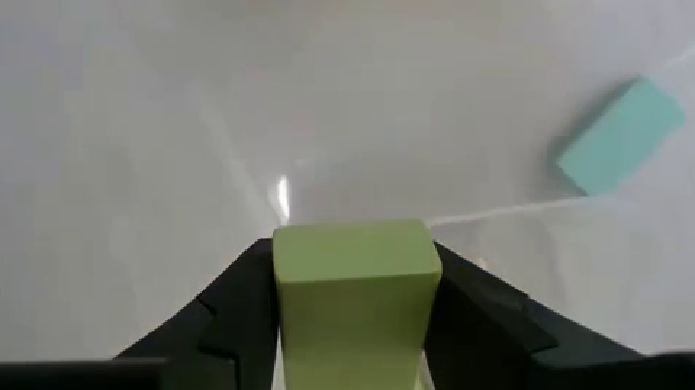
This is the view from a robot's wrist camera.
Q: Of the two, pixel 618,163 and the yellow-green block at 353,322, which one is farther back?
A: pixel 618,163
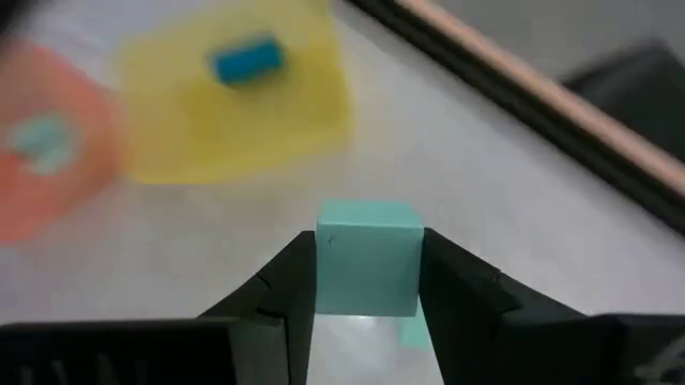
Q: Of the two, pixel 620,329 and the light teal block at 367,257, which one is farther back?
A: the light teal block at 367,257
